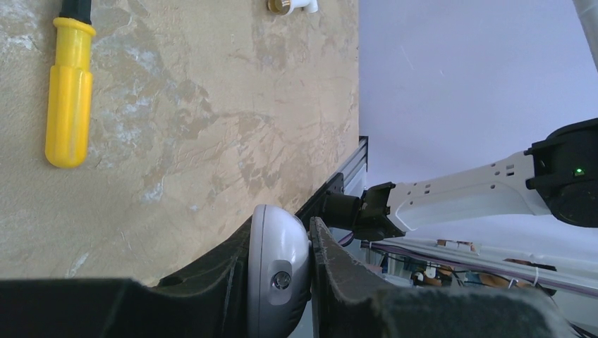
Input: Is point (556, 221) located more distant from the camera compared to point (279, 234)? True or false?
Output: True.
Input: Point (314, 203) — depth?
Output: Approx. 52.2 centimetres.
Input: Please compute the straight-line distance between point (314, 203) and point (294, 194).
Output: Approx. 7.0 centimetres.
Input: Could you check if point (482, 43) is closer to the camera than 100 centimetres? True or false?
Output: True.
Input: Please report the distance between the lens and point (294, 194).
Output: Approx. 46.2 centimetres.
